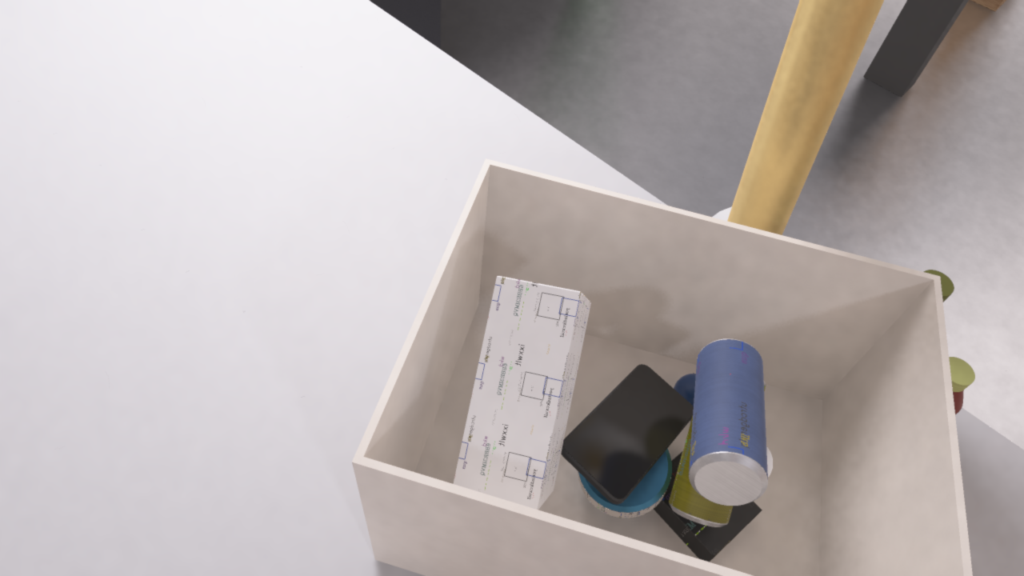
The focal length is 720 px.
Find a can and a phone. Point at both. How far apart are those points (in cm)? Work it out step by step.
Can: at (729, 424), depth ≈ 51.1 cm
Phone: at (627, 433), depth ≈ 64.1 cm
Gap in the image plane ≈ 6.1 cm
Depth gap = 64.1 - 51.1 = 13.0 cm
Total distance = √(gap in the image plane² + depth gap²) = √(6.1² + 13.0²) = 14.4 cm
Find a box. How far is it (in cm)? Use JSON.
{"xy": [522, 391], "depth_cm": 53.0}
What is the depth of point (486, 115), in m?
1.010
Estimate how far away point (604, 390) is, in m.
0.763
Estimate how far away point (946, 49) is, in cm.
237.9
